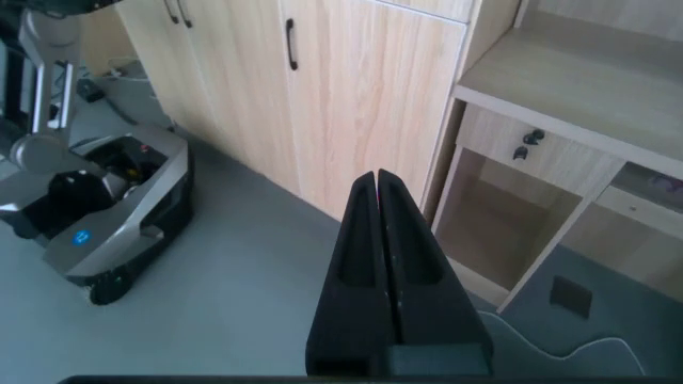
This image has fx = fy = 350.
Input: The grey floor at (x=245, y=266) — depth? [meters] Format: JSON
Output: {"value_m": 1.122}
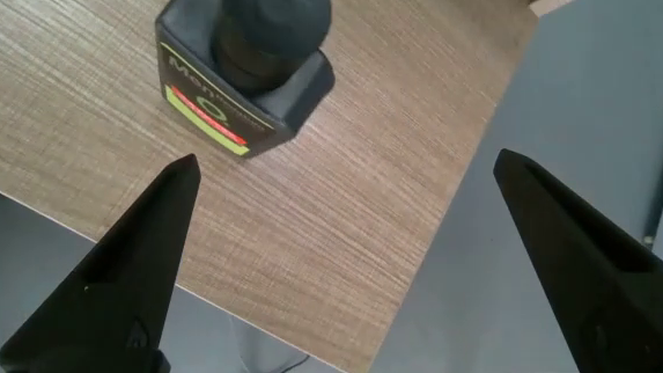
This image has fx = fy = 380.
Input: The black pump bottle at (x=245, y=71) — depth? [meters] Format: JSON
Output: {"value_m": 0.108}
